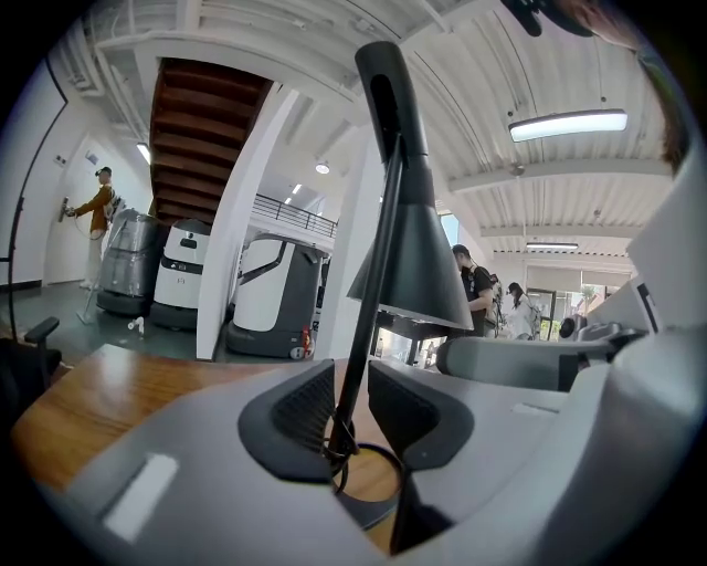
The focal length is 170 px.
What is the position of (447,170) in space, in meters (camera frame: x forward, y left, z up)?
(1.976, -1.378, 1.599)

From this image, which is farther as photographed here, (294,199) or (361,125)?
(294,199)

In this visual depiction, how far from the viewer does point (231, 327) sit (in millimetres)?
1214

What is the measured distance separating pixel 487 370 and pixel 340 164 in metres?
7.307

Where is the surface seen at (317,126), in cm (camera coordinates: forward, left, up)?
(429.6, 117.3, 510.9)

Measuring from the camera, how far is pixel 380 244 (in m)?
0.108

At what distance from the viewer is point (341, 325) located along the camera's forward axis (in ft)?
3.679

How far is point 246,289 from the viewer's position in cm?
121.1

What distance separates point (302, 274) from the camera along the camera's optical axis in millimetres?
1388

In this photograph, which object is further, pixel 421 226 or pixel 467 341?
pixel 421 226

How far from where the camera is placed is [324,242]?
6657 mm

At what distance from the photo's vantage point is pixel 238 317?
121.2cm

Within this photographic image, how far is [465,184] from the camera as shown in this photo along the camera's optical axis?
1970 millimetres

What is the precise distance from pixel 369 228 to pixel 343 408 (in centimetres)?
119.4

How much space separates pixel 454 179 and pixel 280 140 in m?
6.201

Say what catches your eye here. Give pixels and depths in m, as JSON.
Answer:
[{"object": "thin stem", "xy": [369, 299], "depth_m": 0.107}]

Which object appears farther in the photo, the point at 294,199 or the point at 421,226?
the point at 294,199

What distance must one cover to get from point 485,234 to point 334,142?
5791 mm
